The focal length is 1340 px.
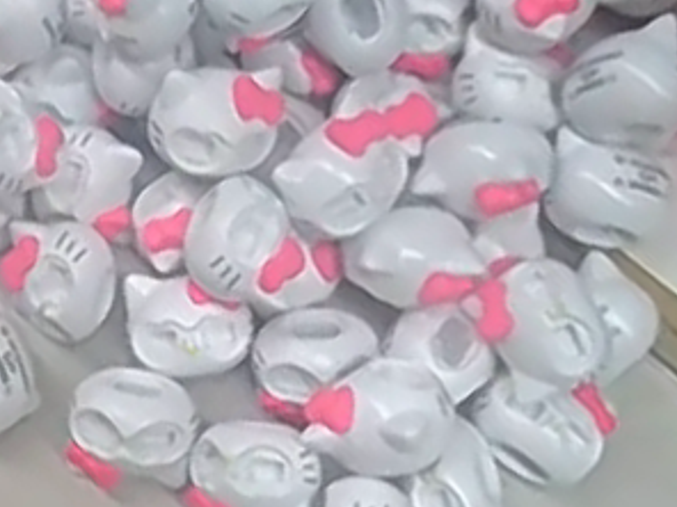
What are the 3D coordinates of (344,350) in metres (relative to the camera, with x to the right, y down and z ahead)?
(0.001, 0.019, 0.274)

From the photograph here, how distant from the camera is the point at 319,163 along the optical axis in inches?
10.33

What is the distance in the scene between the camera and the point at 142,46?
260 mm

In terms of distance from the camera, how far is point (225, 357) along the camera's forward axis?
272mm

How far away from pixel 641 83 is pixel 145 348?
0.363 ft

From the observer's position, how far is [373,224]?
0.27 meters

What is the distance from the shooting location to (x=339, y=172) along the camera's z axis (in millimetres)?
262

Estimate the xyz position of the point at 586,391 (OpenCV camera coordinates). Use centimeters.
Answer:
(4.8, 2.7, 28.1)

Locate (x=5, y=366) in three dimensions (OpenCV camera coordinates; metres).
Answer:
(-0.066, 0.023, 0.262)

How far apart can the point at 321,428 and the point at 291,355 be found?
0.75 inches

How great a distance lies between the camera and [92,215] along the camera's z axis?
0.28 metres

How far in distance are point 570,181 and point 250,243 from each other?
0.224 ft

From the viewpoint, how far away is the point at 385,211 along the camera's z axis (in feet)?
0.88

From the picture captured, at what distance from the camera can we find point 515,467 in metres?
0.28

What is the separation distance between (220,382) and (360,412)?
39mm

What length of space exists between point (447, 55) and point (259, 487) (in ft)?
0.33

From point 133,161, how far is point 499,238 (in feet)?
0.26

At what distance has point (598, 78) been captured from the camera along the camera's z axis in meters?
0.27
